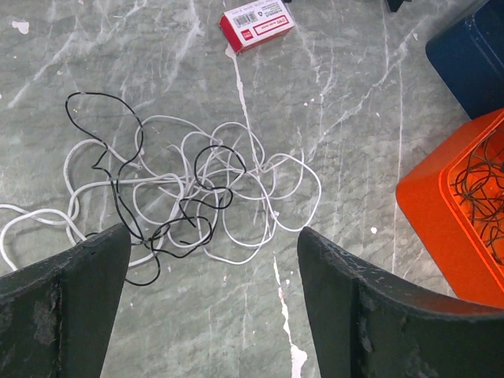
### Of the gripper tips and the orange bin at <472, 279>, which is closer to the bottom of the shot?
The orange bin at <472, 279>

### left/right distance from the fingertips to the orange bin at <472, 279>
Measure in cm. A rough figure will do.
Right 25 cm

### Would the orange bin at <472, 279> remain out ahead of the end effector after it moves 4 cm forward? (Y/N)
Y

